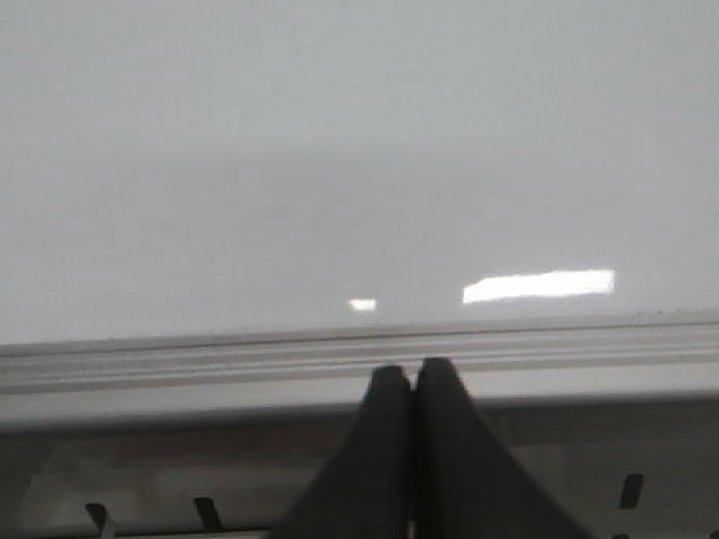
The spot at x=62, y=178 has a depth from the camera of 194 millimeters.
Measured from the camera, the spot at x=8, y=513 is 297 millimeters away.
The camera sees the spot at x=249, y=180 at a depth of 193 millimeters.
Between the spot at x=8, y=513 and the spot at x=249, y=180, the distance is 182 millimeters.
The spot at x=251, y=333 lies at a distance from the spot at x=62, y=178 of about 61 millimeters.
From where the picture was taken, the spot at x=135, y=129 is about 194 millimeters away.
Judging by eye, the spot at x=576, y=9 is 189 millimeters from the camera.
